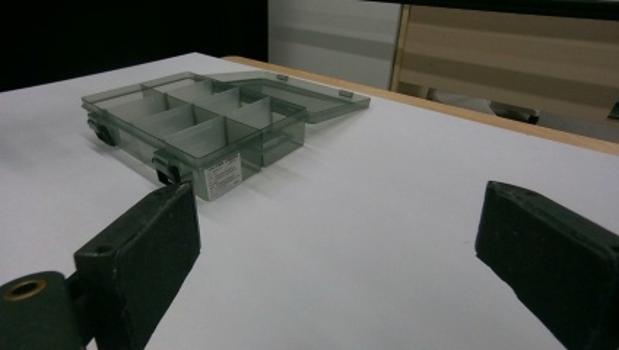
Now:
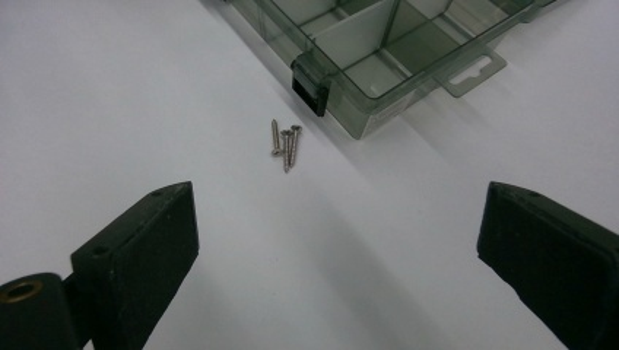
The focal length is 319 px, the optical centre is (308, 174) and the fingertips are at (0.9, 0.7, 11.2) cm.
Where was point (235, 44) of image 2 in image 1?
[119, 168]
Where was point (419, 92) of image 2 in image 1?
[248, 165]
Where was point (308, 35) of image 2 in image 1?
[160, 138]
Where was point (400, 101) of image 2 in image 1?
[231, 167]
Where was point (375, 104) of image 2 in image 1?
[203, 162]
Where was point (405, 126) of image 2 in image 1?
[245, 189]
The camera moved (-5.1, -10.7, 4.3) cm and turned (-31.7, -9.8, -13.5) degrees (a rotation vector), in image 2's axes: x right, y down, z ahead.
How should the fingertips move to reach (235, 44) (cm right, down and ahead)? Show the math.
Match in image 1: (119, 168)
Lens distortion: small
With the camera's turn undone = (119, 168) rotated by (31.7, 9.8, 13.5) degrees = (185, -68)
Parallax in y = -68 - 44 = -112 px
Pixels from centre = -68 - 174 = -242 px
Depth = (focal length * move down - pixels from centre * move ahead) / parallax = (319 * (-10.7) - (-242) * 4.3) / (-112) = (-3413.3 - (-1040.6)) / (-112) = -2372.7 / (-112) = 21.2 cm
Right of the camera = (x - centre x) * depth / focal length = (235 - 308) * 21.2 / 319 = -4.9 cm
Down from the camera = (y - centre y) * depth / focal length = (44 - 174) * 21.2 / 319 = -8.6 cm
Offset = (right, down, depth) - fingertips = (-4.9, -8.6, 21.2) - (0.9, 0.7, 11.2) = (-5.8, -9.3, 10.0) cm
Between the fingers? no
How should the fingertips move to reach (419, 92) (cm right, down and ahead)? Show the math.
Match in image 1: (248, 165)
Lens distortion: small
With the camera's turn undone = (248, 165) rotated by (31.7, 9.8, 13.5) degrees = (326, -43)
Parallax in y = -43 - 92 = -135 px
Pixels from centre = -43 - 174 = -217 px
Depth = (focal length * move down - pixels from centre * move ahead) / parallax = (319 * (-10.7) - (-217) * 4.3) / (-135) = (-3413.3 - (-933.1)) / (-135) = -2480.2 / (-135) = 18.4 cm
Right of the camera = (x - centre x) * depth / focal length = (419 - 308) * 18.4 / 319 = 6.4 cm
Down from the camera = (y - centre y) * depth / focal length = (92 - 174) * 18.4 / 319 = -4.7 cm
Offset = (right, down, depth) - fingertips = (6.4, -4.7, 18.4) - (0.9, 0.7, 11.2) = (5.5, -5.4, 7.2) cm
Between the fingers? no
